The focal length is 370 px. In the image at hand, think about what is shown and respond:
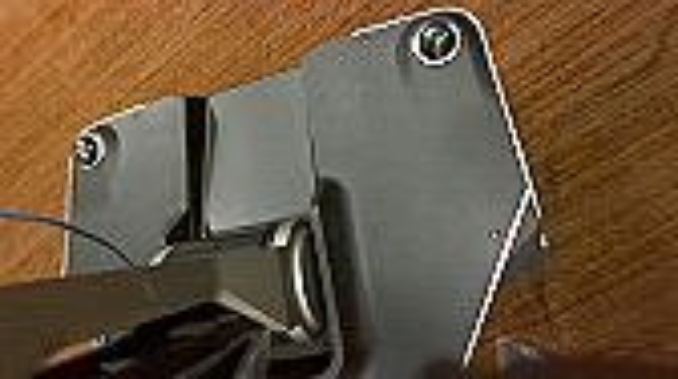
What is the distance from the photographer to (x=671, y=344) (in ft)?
1.76

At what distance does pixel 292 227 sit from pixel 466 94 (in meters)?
0.24

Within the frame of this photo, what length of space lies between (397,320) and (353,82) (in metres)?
0.29

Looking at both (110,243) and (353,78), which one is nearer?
(353,78)

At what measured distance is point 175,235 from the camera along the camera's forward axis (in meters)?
0.49

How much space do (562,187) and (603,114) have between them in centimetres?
12.8

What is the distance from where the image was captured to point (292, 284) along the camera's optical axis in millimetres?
337

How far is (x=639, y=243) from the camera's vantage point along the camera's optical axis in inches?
22.04

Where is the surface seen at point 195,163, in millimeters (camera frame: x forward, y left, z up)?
(528, 206, 38)

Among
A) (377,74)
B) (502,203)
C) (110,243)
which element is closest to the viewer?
(502,203)

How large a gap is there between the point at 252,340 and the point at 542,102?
0.61m

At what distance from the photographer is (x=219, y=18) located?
2.368 feet

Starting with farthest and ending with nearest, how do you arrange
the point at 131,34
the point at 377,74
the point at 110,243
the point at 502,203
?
1. the point at 131,34
2. the point at 110,243
3. the point at 377,74
4. the point at 502,203

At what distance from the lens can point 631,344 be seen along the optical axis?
0.57 meters

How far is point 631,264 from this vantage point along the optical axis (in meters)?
0.57

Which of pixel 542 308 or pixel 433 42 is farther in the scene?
pixel 542 308

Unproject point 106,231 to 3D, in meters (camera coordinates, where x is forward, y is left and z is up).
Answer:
(0.537, 0.341, -0.063)

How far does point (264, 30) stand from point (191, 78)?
0.17 m

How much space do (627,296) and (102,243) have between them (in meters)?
0.80

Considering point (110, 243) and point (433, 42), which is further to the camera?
point (110, 243)

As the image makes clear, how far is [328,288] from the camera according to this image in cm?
37.5

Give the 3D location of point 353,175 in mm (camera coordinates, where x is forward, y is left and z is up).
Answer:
(435, -18, 17)

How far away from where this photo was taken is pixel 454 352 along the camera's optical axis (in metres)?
0.37
